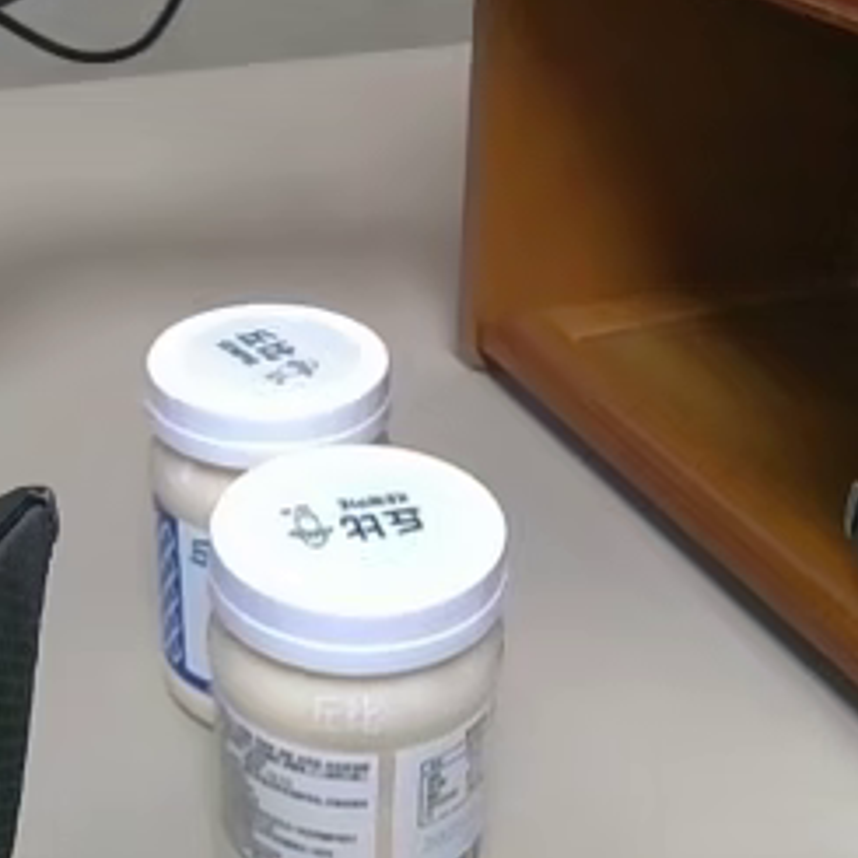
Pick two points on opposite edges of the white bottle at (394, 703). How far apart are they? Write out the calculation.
True size ≈ 4.7 cm
Endpoints: (222, 703), (492, 703)
Size in the image = 492 - 222 = 270 px
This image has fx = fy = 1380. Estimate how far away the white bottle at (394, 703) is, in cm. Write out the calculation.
Depth = focal length * true size / size in the image = 1380 * 4.7 / 270 = 24.0 cm
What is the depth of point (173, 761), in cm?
30.9
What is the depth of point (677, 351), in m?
0.428
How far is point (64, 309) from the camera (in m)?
0.485
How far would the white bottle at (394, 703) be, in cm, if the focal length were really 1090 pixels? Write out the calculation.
Depth = focal length * true size / size in the image = 1090 * 4.7 / 270 = 19.0 cm
